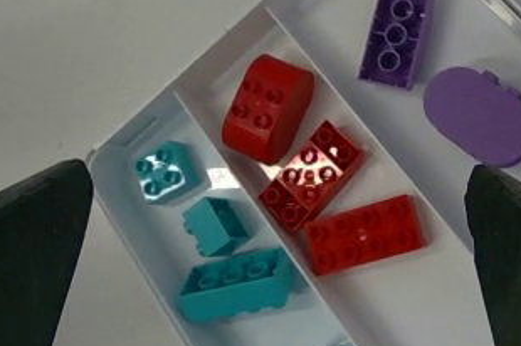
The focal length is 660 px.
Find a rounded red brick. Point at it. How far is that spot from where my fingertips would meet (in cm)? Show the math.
Where the fingertips would meet: at (275, 179), depth ≈ 14.9 cm
Rounded red brick: at (266, 106), depth ≈ 38.9 cm
Forward = object depth − fingertip depth = 38.9 − 14.9 = 24.0 cm
Right of the fingertips ≈ -1.4 cm
Down from the fingertips ≈ -1.3 cm
Straight-line distance = √(forward² + right² + down²) = √(24.0² + (-1.4)² + (-1.3)²) = 24.1 cm
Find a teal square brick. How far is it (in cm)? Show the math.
Position in the image: (160, 173)
Edge pixels: (140, 183), (193, 159)
Span in pixels = √((193 − 140)² + (183 − 159)²) = 58 px
Actual span ≈ 3.7 cm
Distance from the camera = focal length × actual span ÷ span in pixels = 660 × 3.7 ÷ 58 = 42.1 cm
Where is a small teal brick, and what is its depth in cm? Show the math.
Position in the image: (215, 227)
Edge pixels: (199, 201), (231, 255)
Span in pixels = √((231 − 199)² + (255 − 201)²) = 63 px
Actual span ≈ 3.9 cm
Distance from the camera = focal length × actual span ÷ span in pixels = 660 × 3.9 ÷ 63 = 40.9 cm
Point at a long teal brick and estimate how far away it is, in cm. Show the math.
Position in the image: (237, 286)
Edge pixels: (178, 296), (295, 273)
Span in pixels = √((295 − 178)² + (296 − 273)²) = 119 px
Actual span ≈ 7.0 cm
Distance from the camera = focal length × actual span ÷ span in pixels = 660 × 7.0 ÷ 119 = 38.8 cm
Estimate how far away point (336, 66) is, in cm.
41.9
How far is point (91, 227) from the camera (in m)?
0.46
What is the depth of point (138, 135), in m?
0.44
